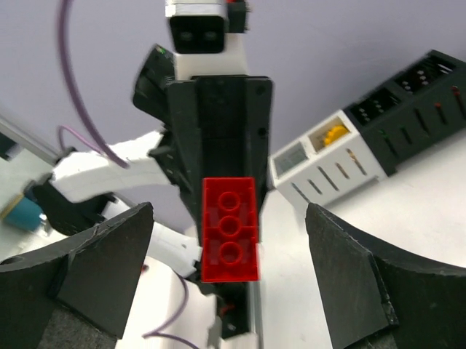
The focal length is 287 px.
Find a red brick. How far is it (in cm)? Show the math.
Position in the image: (230, 229)
Opposite edges: (229, 177), (229, 281)
Apparent span = 281 - 177 = 104 px
Actual span ≈ 6.1 cm
Distance = focal length · actual span / apparent span = 287 · 6.1 / 104 = 16.8 cm
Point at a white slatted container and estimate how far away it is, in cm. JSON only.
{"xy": [327, 171], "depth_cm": 55.7}
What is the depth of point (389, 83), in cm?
53.9
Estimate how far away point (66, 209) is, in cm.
43.5
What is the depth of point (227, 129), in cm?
24.3
